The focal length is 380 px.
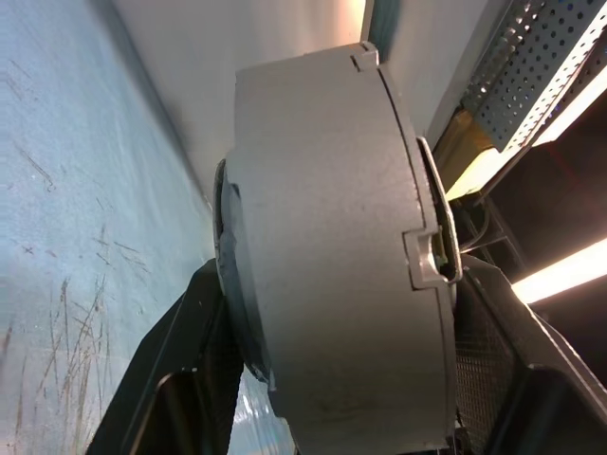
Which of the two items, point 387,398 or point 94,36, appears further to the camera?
point 94,36

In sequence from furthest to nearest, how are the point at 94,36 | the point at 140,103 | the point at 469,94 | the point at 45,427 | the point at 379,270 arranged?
the point at 469,94
the point at 140,103
the point at 94,36
the point at 45,427
the point at 379,270

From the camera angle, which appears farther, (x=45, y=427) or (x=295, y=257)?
(x=45, y=427)

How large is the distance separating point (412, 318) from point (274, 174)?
36 mm

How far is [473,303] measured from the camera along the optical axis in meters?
0.071

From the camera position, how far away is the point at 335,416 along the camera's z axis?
72 millimetres

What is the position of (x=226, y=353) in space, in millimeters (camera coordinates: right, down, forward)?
(-16, 25, 75)

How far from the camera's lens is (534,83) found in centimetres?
60.2

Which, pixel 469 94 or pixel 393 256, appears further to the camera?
pixel 469 94

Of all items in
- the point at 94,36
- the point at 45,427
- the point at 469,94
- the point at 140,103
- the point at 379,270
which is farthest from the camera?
the point at 469,94

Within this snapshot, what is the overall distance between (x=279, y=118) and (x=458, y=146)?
84.1 cm

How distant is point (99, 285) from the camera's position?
215mm

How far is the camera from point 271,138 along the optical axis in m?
0.073

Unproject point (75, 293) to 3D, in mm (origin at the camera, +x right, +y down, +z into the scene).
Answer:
(-116, 33, 187)

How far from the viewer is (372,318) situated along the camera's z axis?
0.065 meters

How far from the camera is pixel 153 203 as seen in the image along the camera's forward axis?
1.311 feet

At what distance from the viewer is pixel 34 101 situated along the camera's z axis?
214 mm

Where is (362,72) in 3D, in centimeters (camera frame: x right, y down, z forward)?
(1.3, -3.4, 8.0)

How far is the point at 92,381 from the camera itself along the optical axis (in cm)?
17.3

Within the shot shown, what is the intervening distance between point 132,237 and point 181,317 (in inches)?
10.15

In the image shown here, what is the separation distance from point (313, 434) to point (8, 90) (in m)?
0.226
